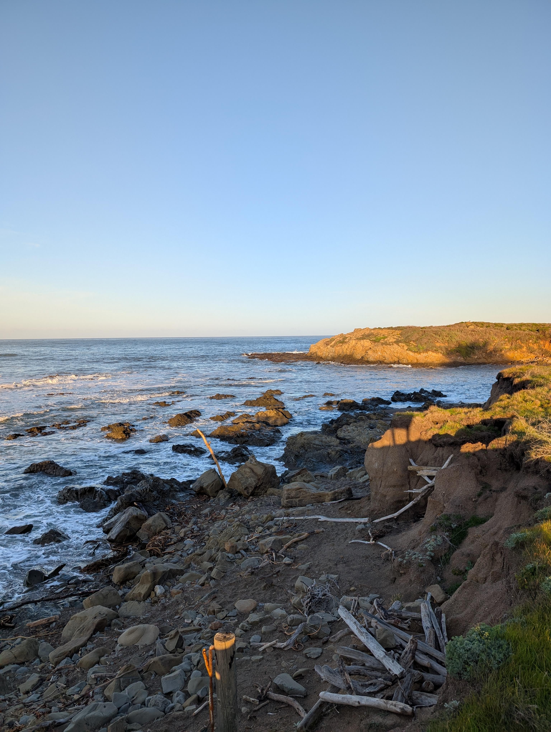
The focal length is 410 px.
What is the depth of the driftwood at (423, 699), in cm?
392.0
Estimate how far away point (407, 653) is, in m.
4.484
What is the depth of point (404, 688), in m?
4.070
